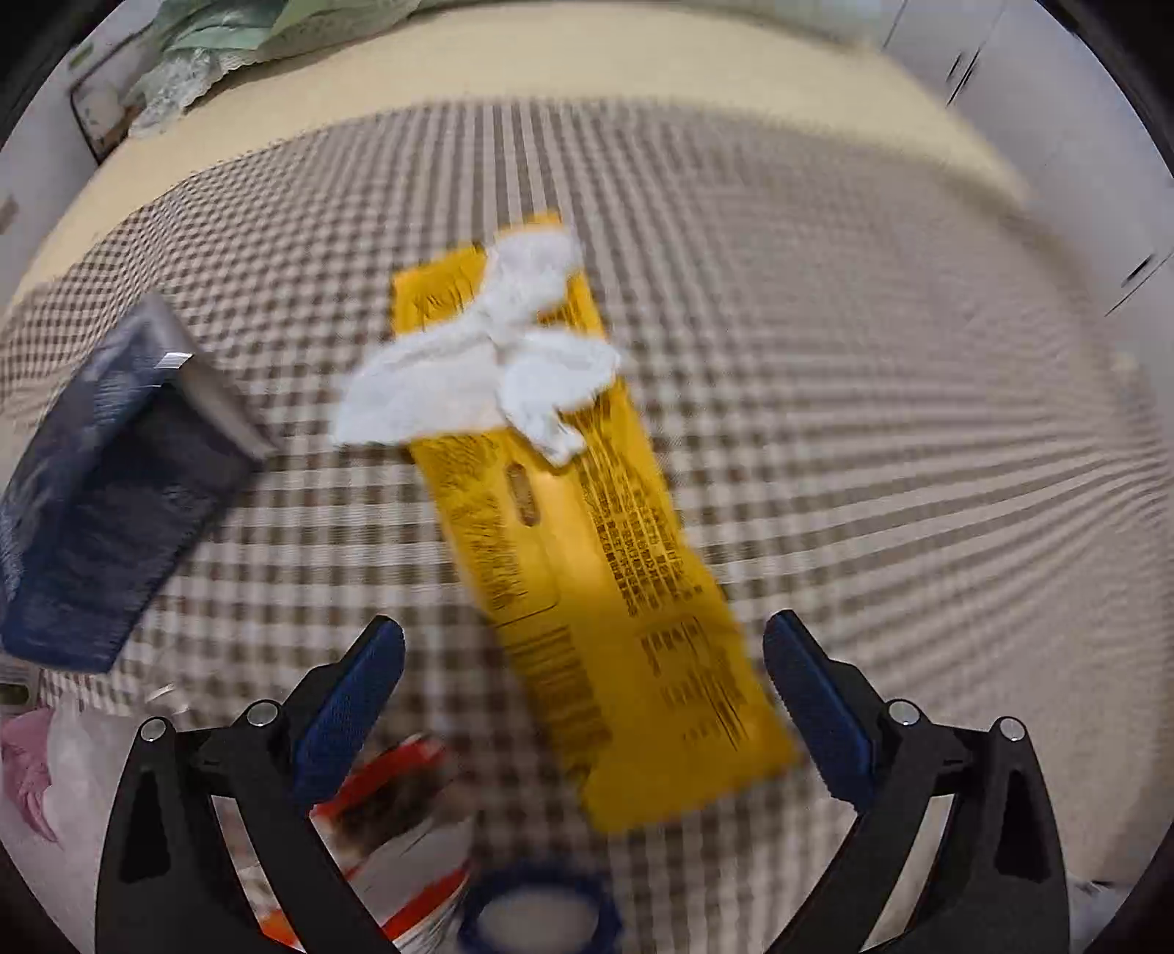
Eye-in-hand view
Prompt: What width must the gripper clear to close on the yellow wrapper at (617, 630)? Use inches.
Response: About 2.6 in

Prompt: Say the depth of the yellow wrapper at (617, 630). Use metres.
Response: About 0.131 m

